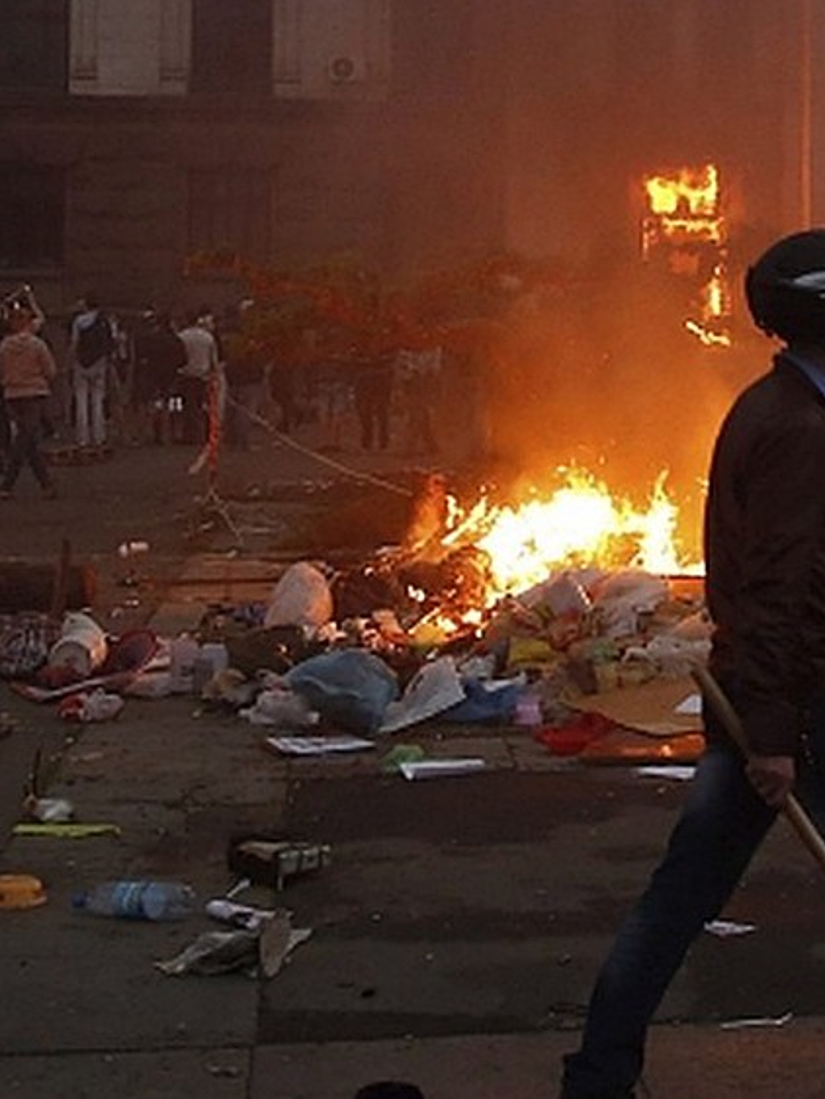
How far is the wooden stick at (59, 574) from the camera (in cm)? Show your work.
Opposite edges: (69, 539), (55, 619)
Physical size ≈ 38.2 cm
Apparent size = √((69 − 55)² + (619 − 539)²) = 81 px
Focal length ≈ 2100 px
Distance from the camera = focal length × physical size ÷ apparent size = 2100 × 38.2 ÷ 81 = 990.4 cm
